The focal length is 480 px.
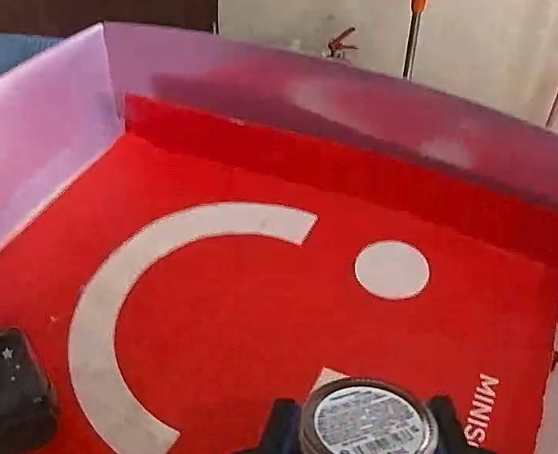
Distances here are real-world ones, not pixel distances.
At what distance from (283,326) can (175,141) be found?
0.13m

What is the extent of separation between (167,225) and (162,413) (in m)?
0.10

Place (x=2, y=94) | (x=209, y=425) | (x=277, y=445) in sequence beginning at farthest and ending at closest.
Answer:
(x=2, y=94)
(x=209, y=425)
(x=277, y=445)

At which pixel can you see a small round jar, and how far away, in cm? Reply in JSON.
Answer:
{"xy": [364, 435], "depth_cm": 9.2}

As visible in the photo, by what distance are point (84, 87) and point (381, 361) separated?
9.07 inches

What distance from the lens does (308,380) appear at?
170 mm

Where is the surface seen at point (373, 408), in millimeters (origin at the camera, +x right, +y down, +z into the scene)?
(20, 40, 99)

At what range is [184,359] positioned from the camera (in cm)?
17.8

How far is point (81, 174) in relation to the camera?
262 millimetres

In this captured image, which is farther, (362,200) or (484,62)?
(484,62)

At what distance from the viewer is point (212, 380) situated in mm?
171

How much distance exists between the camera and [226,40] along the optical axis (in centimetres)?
23.0

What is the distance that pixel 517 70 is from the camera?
1.12 meters

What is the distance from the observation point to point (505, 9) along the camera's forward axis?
3.406ft

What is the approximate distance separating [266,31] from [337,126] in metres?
1.36

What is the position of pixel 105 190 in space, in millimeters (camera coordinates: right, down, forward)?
(-95, -21, 250)

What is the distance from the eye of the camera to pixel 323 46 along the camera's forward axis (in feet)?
4.56

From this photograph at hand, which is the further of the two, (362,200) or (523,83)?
(523,83)
